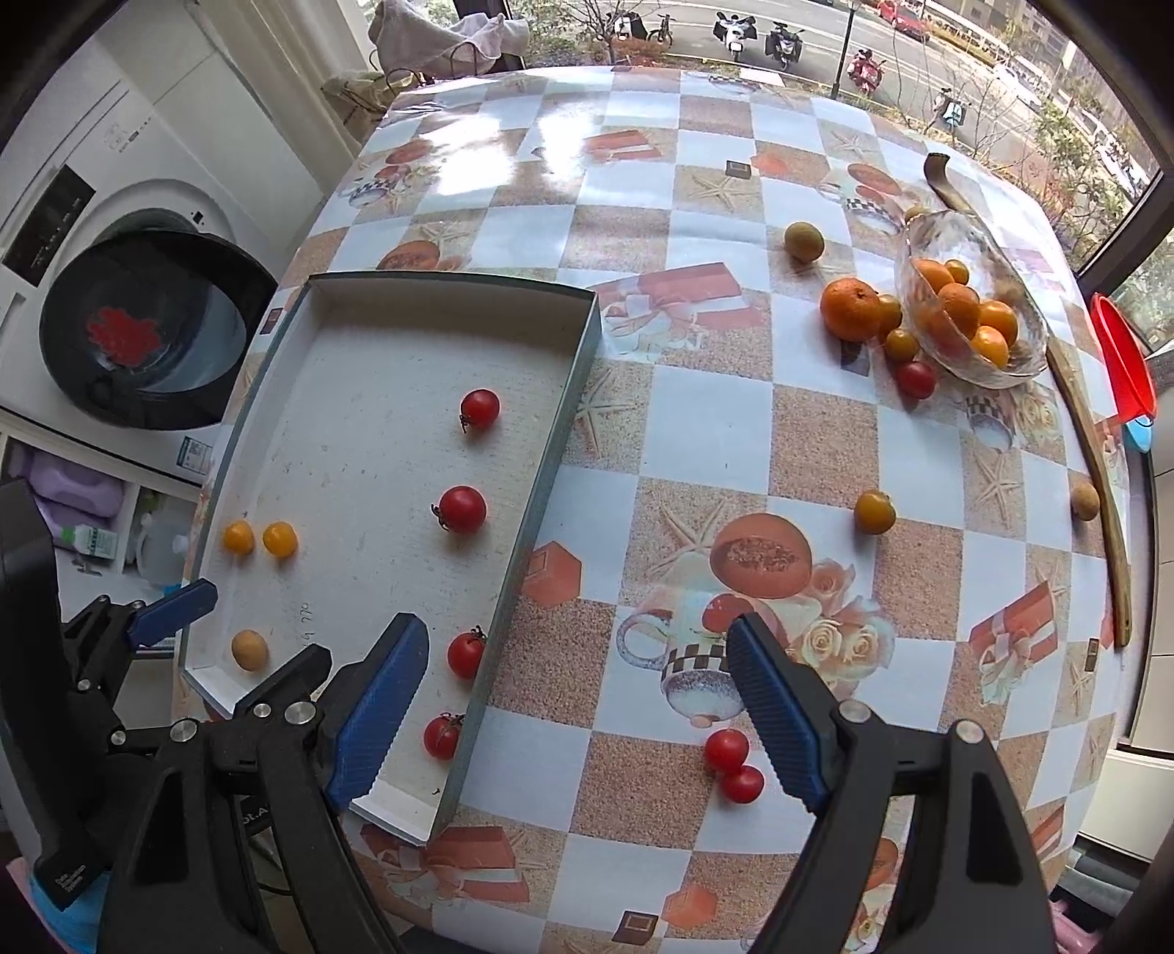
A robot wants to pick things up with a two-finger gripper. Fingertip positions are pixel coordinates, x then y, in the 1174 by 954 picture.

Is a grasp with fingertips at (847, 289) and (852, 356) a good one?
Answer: Yes

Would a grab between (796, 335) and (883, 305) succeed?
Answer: No

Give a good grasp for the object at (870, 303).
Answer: [[826, 270], [859, 375]]

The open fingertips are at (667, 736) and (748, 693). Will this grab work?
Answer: No

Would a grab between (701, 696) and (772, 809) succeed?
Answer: Yes

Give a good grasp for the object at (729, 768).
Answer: [[692, 782], [771, 739]]

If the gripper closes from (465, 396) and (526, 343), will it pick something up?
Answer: No

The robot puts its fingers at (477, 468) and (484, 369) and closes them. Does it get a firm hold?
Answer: Yes

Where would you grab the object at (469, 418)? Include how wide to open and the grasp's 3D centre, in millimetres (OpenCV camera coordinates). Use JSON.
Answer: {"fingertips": [[453, 443], [518, 390]], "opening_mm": 45, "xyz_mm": [-48, -45, 233]}

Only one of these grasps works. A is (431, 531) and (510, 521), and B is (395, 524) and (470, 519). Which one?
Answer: A

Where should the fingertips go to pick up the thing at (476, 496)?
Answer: [[448, 555], [489, 473]]

